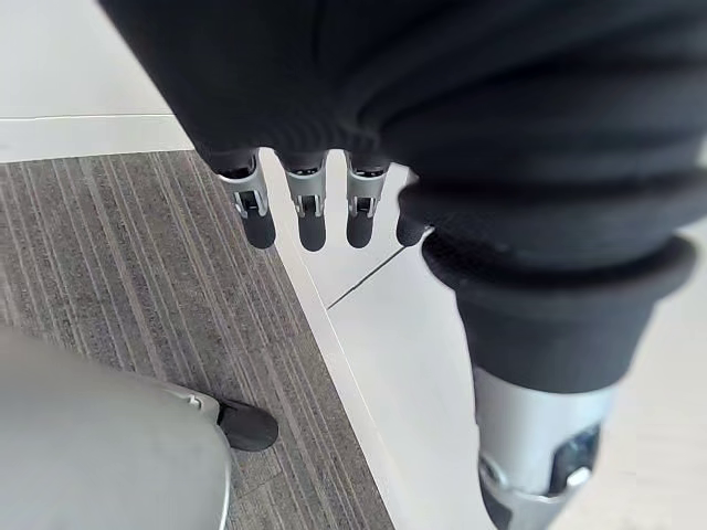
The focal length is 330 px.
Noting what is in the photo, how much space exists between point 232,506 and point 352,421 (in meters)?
0.222

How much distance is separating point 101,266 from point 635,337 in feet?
2.056

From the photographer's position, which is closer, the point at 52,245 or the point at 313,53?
the point at 313,53

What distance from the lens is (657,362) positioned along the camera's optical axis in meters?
0.209

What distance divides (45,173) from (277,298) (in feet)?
1.302

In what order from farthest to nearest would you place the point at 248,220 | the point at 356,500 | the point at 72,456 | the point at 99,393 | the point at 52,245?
the point at 356,500 → the point at 52,245 → the point at 248,220 → the point at 99,393 → the point at 72,456

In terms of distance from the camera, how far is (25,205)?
0.483 meters

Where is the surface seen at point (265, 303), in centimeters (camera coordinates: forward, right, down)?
(60.1, -17.5, 5.3)

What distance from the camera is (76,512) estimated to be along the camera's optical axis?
0.102 metres

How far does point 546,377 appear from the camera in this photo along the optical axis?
62 millimetres

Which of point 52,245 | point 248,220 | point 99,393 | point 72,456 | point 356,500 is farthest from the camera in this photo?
point 356,500

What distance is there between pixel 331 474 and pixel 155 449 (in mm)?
500

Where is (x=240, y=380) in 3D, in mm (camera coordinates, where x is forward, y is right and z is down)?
(544, -200, 174)

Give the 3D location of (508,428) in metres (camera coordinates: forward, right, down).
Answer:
(0.070, 0.030, 0.032)

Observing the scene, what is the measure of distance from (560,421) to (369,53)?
0.072 m

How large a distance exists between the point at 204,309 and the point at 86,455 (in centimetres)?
46.9

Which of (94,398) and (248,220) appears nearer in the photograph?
(94,398)

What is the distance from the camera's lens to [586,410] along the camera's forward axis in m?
0.064

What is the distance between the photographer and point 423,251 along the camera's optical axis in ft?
0.267

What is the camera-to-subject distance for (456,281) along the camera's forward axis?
6.7 cm

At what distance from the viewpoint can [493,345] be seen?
0.213 feet

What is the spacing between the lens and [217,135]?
79 millimetres

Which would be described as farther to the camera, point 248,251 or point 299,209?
point 248,251
